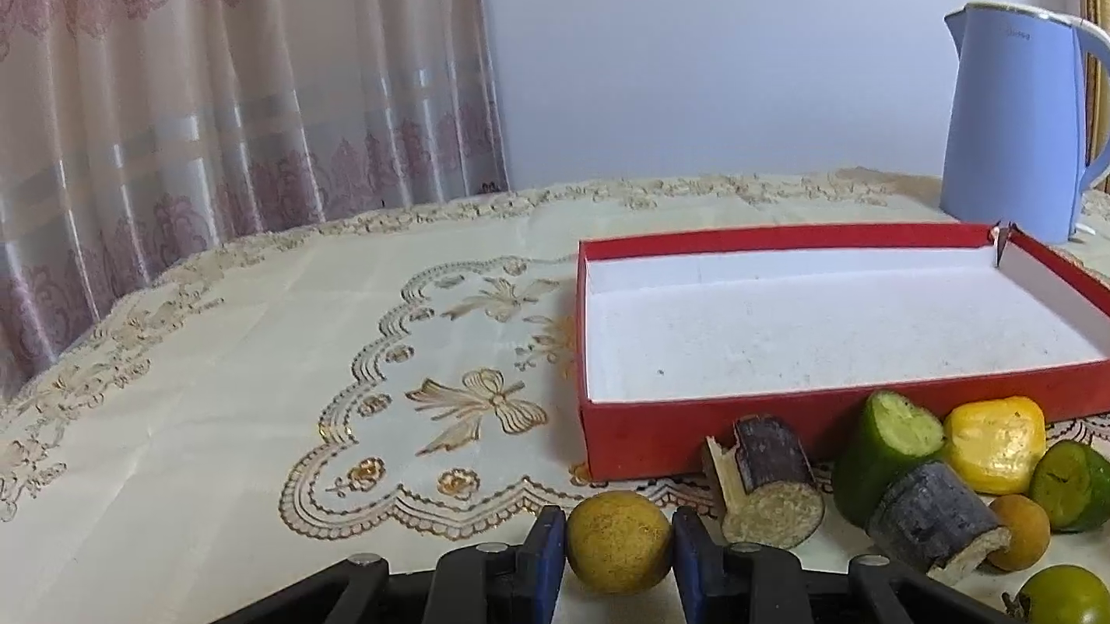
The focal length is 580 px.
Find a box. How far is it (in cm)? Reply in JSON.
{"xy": [711, 328], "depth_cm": 31.0}
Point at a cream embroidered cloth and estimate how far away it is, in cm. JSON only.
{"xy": [309, 398], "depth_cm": 28.0}
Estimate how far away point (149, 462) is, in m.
0.236
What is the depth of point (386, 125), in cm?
102.4
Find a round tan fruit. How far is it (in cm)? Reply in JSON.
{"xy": [620, 545], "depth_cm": 13.1}
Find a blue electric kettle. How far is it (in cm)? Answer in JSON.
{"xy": [1013, 163], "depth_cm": 42.4}
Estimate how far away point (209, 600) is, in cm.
16.5
